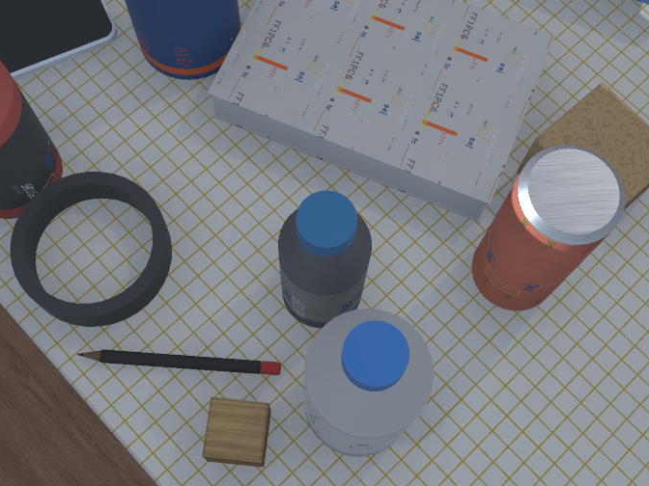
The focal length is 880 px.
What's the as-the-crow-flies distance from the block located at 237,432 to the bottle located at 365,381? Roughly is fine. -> I'd say 13 cm.
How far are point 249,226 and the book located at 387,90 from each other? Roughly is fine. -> Best guess: 12 cm.
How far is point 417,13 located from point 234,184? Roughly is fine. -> ~16 cm
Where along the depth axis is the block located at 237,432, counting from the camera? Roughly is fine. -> Close to 48 cm.
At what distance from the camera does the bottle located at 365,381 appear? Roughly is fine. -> That's 39 cm.
